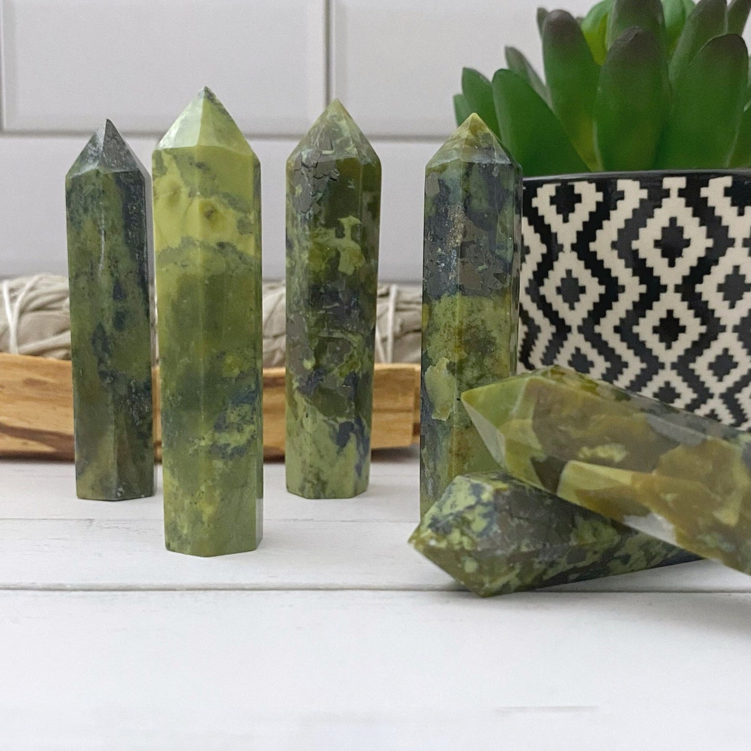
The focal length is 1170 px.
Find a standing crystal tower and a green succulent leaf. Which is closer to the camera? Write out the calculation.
Standing crystal tower: pixel (209, 332), depth: about 21.7 cm
Green succulent leaf: pixel (570, 79), depth: about 24.9 cm
Comparison: 21.7 < 24.9
Answer: standing crystal tower
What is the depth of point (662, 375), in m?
0.256
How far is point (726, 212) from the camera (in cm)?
24.3
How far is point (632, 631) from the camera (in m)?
0.193
